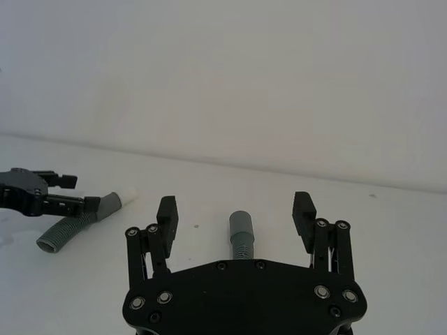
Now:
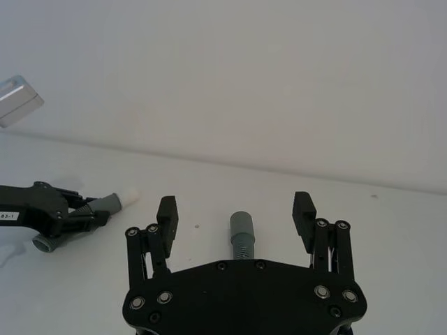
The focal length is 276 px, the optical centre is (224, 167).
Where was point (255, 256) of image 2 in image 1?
[255, 256]
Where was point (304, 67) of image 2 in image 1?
[303, 67]
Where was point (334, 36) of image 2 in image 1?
[333, 36]
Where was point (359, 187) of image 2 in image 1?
[358, 187]
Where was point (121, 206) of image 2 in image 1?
[121, 204]
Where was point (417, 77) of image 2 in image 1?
[416, 78]
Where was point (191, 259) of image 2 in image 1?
[191, 259]
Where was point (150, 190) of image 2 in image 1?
[149, 189]
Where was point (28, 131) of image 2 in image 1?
[27, 130]
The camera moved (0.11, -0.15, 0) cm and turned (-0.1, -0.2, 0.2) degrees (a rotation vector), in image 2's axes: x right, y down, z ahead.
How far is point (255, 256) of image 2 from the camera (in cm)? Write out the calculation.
In image 1: (255, 256)
Lens distortion: small
With the camera's turn undone = (255, 256) rotated by (0.1, 0.2, -0.2) degrees = (256, 255)
Parallax in x = 256 - 255 = 1 px, too small to triangulate
Depth by eye ≈ 31.7 cm
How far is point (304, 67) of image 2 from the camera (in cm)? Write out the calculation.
In image 1: (303, 67)
Lens distortion: small
With the camera's turn undone = (303, 67) rotated by (0.1, 0.2, -0.2) degrees = (304, 66)
Parallax in y = 66 - 67 = -1 px, too small to triangulate
Depth by eye ≈ 37.5 cm
